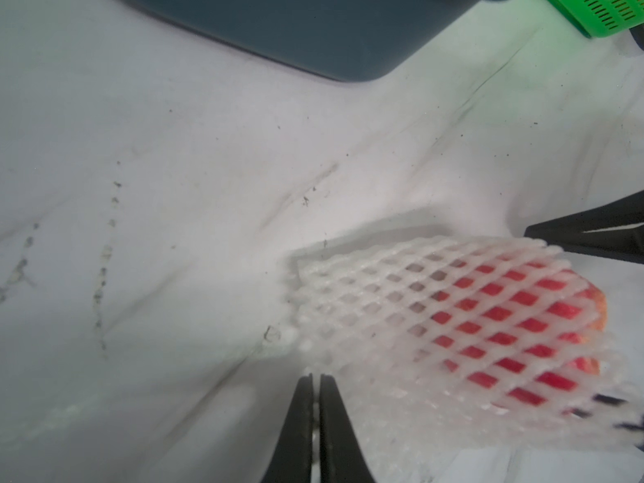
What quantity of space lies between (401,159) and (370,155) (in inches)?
0.74

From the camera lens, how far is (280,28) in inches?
3.50

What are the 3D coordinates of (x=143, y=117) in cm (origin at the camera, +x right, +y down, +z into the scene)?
(-5.6, -3.7, 8.6)

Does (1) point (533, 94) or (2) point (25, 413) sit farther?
(1) point (533, 94)

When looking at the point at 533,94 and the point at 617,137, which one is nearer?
the point at 533,94

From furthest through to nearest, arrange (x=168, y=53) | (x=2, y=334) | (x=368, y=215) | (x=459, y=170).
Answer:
1. (x=459, y=170)
2. (x=368, y=215)
3. (x=168, y=53)
4. (x=2, y=334)

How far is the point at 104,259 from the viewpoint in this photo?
0.257 feet

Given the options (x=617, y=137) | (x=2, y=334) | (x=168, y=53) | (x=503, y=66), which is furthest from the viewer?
(x=617, y=137)

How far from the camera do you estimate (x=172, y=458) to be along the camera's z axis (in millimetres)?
83

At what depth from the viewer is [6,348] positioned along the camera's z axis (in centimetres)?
6.8

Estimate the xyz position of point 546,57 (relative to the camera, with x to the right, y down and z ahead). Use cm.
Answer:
(18.8, -14.4, 23.1)

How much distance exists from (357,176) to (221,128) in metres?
0.058

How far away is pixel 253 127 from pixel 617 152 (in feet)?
1.220

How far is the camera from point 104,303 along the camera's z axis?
7.8 centimetres

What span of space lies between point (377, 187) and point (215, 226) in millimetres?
72

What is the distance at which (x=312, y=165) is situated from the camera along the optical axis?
112 millimetres

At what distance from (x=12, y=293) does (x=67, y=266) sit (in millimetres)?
12

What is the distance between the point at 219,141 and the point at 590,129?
33.2 cm

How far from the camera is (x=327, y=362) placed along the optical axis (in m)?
0.106

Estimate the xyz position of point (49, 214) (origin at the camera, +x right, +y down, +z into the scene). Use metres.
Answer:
(-0.074, -0.007, 0.073)

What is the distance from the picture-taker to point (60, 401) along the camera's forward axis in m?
0.072

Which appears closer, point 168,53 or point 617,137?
point 168,53

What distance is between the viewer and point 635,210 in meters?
0.132
